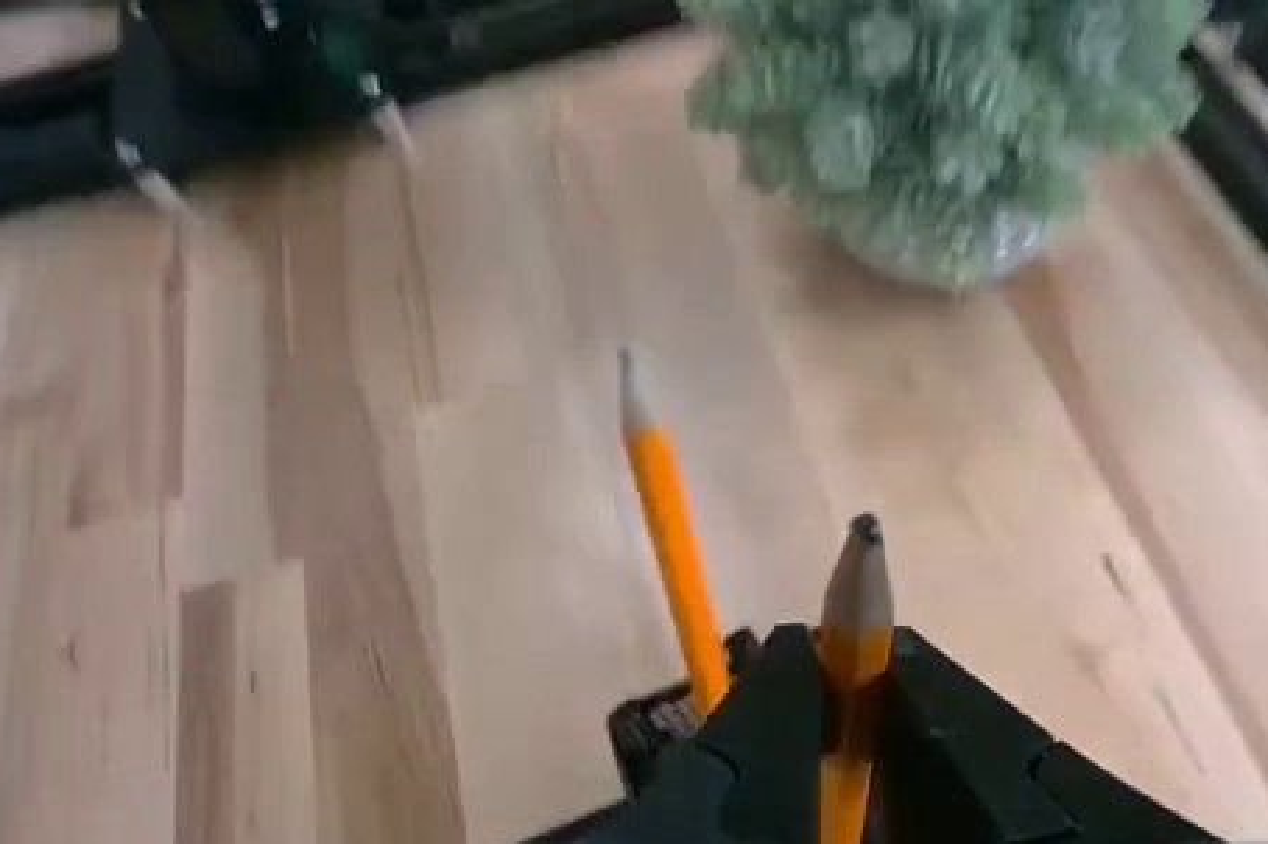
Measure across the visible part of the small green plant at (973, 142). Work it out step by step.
Real span ≈ 12.5 cm
Endpoints: (738, 142), (1154, 142)
Span in pixels = 1154 − 738 = 416 px
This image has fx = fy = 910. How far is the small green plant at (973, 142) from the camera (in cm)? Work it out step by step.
Distance = focal length × real span ÷ span in pixels = 910 × 12.5 ÷ 416 = 27.3 cm
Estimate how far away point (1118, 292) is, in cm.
33.1
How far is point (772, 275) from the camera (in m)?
0.349
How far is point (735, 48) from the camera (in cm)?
26.9
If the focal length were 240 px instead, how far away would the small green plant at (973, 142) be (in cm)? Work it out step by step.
Distance = focal length × real span ÷ span in pixels = 240 × 12.5 ÷ 416 = 7.2 cm
